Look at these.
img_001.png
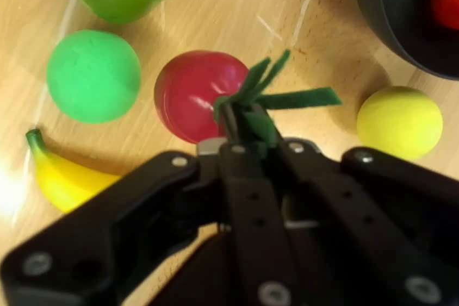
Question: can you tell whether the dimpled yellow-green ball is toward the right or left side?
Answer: right

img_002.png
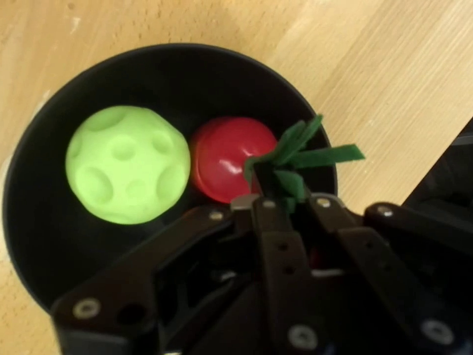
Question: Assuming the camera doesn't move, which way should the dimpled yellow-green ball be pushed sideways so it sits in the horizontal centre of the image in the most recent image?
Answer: right

